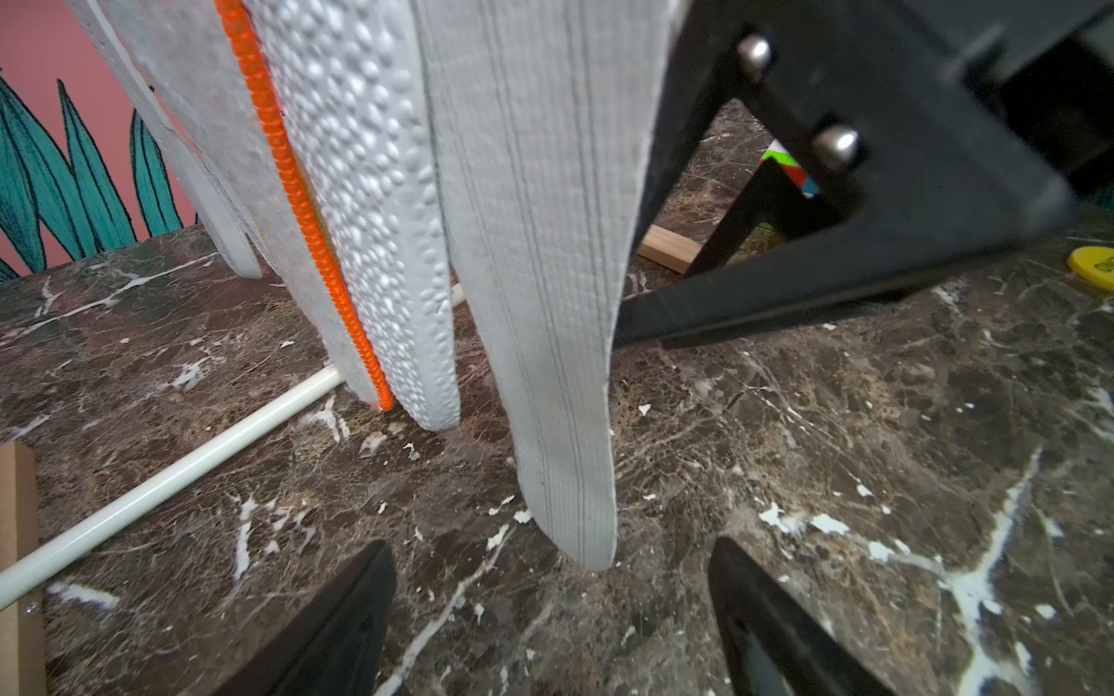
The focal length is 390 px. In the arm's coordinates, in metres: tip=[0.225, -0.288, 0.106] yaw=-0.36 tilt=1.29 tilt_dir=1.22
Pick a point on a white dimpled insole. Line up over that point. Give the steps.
White dimpled insole: at (338, 47)
Where the gripper would land: (555, 651)
Offset right in the image ≈ -0.031 m
Offset up in the image ≈ 0.039 m
Image right, in the arm's axes = (cos(yaw), sin(yaw)) = (cos(-0.36), sin(-0.36)) = (0.936, -0.352)
Image up, in the arm's axes = (-sin(yaw), cos(yaw)) = (0.352, 0.936)
Move = offset right × image right + offset up × image up = -0.031 × (0.936, -0.352) + 0.039 × (0.352, 0.936) = (-0.015, 0.047) m
Target = tip + move = (0.225, -0.288) + (-0.015, 0.047) = (0.210, -0.241) m
Distance to move = √((-0.015)² + 0.047²) = 0.049 m
Lined up before moving (within 0.02 m)? 0.049 ≥ 0.02, so no
